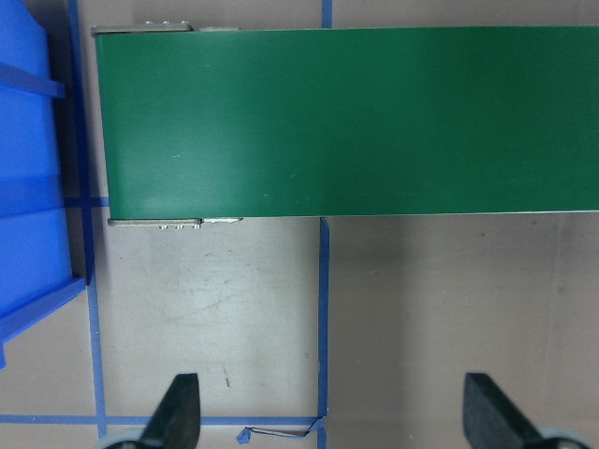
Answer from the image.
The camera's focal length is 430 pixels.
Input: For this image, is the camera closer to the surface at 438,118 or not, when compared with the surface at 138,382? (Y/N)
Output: Y
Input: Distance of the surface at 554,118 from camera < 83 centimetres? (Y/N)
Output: Y
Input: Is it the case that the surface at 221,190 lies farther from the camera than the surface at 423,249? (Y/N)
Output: N
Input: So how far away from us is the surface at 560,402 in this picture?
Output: 47.1 centimetres
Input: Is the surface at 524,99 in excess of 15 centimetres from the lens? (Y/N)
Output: Y
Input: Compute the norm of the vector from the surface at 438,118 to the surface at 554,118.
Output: 9.7 centimetres
